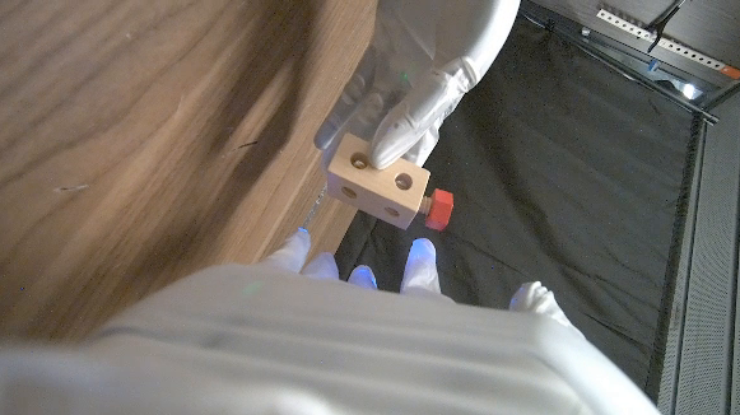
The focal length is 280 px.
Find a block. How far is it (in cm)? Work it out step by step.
Position in the image: (382, 191)
Edge pixels: (331, 160), (421, 203)
Size in the image = √((421 - 331)² + (203 - 160)²) = 100 px
Real size ≈ 6.4 cm
Depth = focal length × real size / size in the image = 280 × 6.4 / 100 = 17.9 cm
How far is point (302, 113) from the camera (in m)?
0.28
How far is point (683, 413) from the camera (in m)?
1.10
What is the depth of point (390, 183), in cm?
18.6
